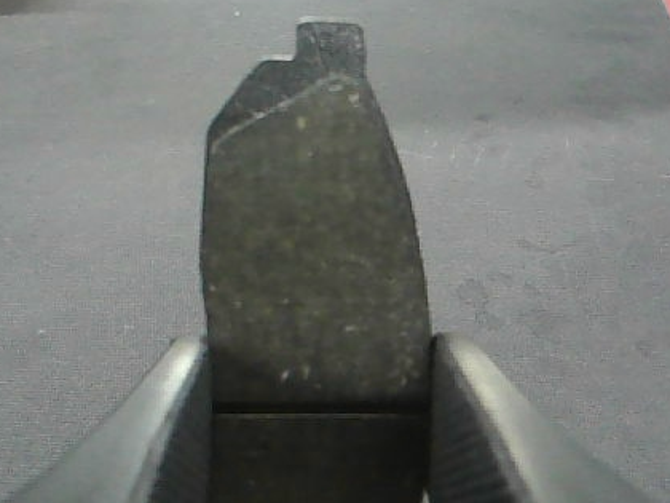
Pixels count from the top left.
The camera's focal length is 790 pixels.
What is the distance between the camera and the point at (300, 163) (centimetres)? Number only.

12

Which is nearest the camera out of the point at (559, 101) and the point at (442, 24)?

point at (559, 101)

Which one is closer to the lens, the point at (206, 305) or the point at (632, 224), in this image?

point at (206, 305)

